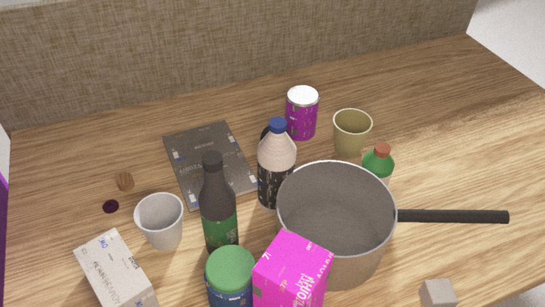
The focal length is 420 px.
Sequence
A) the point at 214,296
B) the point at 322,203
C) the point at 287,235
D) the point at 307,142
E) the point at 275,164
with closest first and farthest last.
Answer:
the point at 287,235
the point at 214,296
the point at 275,164
the point at 322,203
the point at 307,142

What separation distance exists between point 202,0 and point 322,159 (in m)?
0.44

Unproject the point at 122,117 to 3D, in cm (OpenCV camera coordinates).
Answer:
(-36.3, -8.7, 100.7)

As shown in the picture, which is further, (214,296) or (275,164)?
(275,164)

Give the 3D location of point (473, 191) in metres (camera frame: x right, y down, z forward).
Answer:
(0.417, 0.079, 0.866)

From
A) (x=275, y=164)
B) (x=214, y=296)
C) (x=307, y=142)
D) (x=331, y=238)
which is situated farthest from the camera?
(x=307, y=142)

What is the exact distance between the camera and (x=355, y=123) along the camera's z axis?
3.063 ft

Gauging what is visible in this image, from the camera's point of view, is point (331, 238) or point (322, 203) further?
point (322, 203)

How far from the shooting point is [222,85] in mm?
1103

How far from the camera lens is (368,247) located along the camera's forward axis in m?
0.76

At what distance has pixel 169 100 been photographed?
1055 millimetres

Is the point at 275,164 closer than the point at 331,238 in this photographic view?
Yes

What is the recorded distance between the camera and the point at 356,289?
2.333ft

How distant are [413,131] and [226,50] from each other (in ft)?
1.63

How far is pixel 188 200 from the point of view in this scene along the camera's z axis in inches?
32.21

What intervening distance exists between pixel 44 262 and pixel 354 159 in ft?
2.09

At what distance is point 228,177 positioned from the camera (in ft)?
2.82

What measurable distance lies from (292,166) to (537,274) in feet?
1.55

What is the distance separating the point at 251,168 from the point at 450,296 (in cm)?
43.8

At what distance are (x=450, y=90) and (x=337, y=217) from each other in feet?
1.77

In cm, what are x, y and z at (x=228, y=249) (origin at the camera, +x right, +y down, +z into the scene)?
(-6.5, 14.0, 61.6)

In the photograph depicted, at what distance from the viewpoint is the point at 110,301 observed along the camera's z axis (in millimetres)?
610

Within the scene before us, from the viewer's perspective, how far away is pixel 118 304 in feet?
1.99
